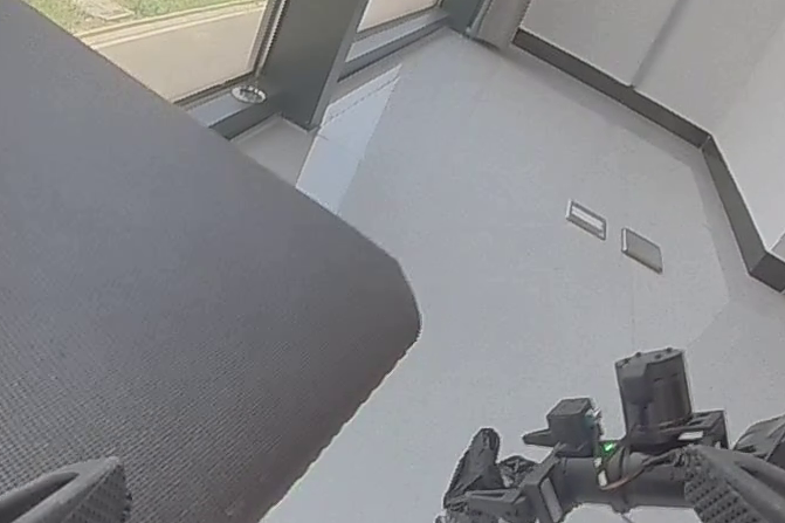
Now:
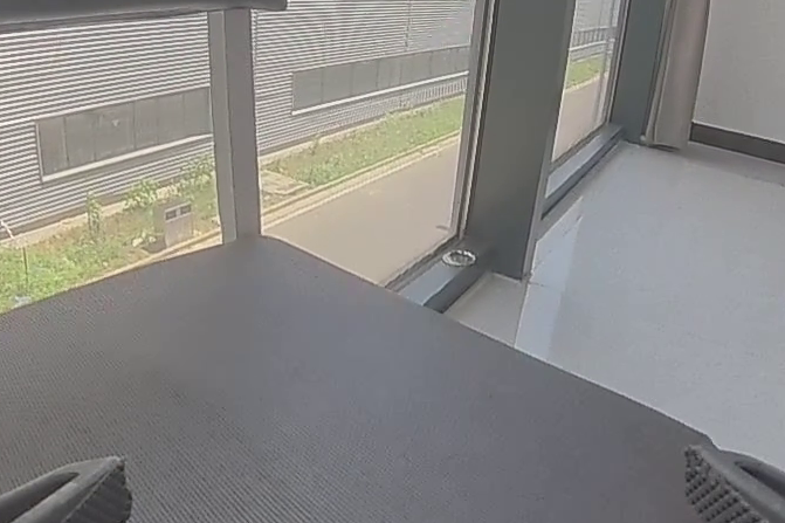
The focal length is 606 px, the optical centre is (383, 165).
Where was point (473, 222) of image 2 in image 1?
[270, 64]
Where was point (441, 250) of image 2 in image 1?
[233, 83]
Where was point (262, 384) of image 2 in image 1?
out of view
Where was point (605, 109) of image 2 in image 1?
out of view
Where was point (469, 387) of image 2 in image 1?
[143, 153]
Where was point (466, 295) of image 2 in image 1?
[252, 130]
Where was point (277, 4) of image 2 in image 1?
out of view
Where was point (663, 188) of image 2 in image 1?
[476, 81]
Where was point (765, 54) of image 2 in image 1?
out of view
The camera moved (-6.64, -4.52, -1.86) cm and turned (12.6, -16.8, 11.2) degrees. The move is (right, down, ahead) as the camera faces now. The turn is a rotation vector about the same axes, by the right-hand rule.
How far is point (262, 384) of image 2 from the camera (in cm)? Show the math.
In image 1: out of view, so can't triangulate
Estimated depth: about 28.7 cm
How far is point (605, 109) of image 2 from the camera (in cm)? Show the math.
In image 1: out of view, so can't triangulate
Estimated depth: about 251.2 cm
